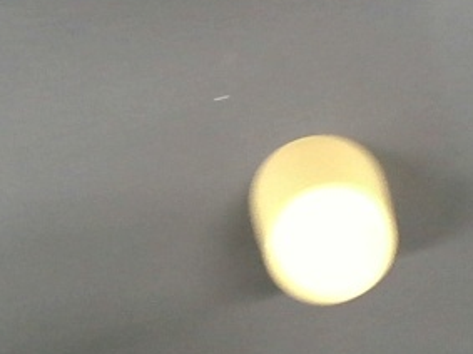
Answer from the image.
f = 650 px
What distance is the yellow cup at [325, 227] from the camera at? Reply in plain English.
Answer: The estimated depth of the yellow cup at [325, 227] from the camera is 290 mm.
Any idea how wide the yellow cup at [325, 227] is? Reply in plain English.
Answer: A gripper closing on the yellow cup at [325, 227] needs an opening of about 67 mm.
